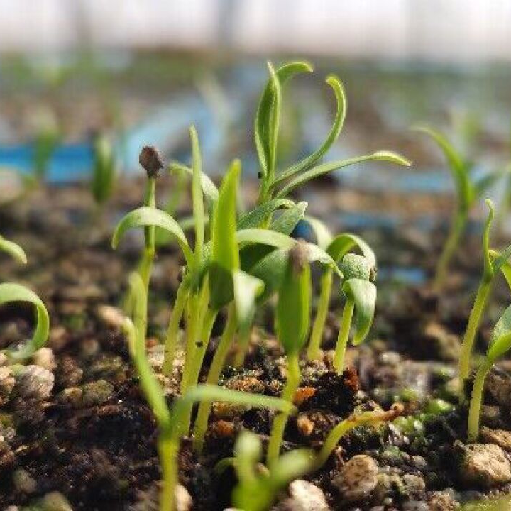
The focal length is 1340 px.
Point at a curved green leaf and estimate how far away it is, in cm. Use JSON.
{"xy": [223, 240], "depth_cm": 14.2}
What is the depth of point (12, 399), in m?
0.165
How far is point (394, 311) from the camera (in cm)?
21.0
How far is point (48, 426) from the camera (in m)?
0.160
